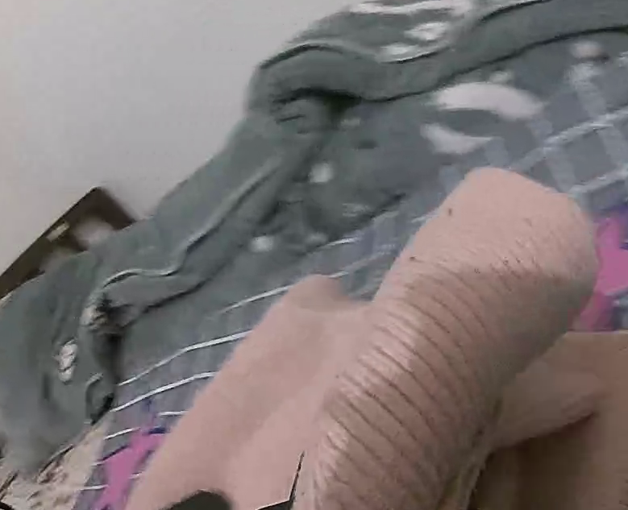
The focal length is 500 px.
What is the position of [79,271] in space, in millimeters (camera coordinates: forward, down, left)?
(914, 16, 467)

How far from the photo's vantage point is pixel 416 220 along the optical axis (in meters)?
0.403

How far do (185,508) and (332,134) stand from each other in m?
0.395

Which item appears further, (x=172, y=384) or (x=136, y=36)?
(x=136, y=36)

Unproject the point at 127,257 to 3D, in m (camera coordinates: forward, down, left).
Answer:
(0.727, -0.004, 0.285)

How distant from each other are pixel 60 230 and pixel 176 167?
13.57 inches

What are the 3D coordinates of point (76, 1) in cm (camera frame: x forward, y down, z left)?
(94.2, -60.1, 55.1)

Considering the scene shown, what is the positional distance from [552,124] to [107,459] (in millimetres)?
579

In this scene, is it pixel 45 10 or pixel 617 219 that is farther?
pixel 45 10

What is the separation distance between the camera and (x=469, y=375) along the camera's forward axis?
3.36 inches

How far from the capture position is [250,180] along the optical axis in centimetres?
55.1

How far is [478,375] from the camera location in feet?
0.283

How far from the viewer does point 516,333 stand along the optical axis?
0.092 metres

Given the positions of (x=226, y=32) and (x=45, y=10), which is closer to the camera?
(x=226, y=32)

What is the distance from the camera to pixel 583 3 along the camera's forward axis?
30.6cm

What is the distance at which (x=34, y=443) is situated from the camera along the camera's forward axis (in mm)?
772

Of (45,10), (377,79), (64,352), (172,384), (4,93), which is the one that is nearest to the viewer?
(377,79)

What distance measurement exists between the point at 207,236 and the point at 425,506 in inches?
20.86

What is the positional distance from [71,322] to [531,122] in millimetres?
813

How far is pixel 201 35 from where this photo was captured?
90.7cm

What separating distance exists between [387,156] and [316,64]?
119 mm

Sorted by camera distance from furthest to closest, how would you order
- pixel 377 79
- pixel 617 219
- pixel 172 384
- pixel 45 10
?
pixel 45 10 → pixel 172 384 → pixel 377 79 → pixel 617 219

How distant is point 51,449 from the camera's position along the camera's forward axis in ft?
2.551
